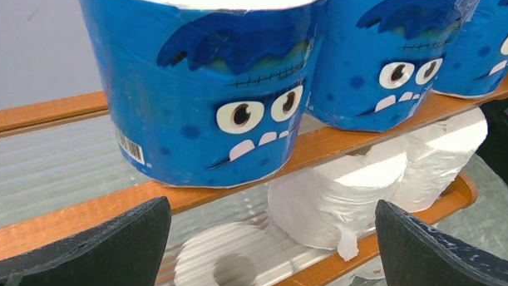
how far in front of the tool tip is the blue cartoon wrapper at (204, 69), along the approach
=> Around 3.1 cm.
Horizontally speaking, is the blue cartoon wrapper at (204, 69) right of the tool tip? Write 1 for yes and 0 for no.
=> 0
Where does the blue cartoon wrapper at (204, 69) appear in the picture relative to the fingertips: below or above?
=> Above.
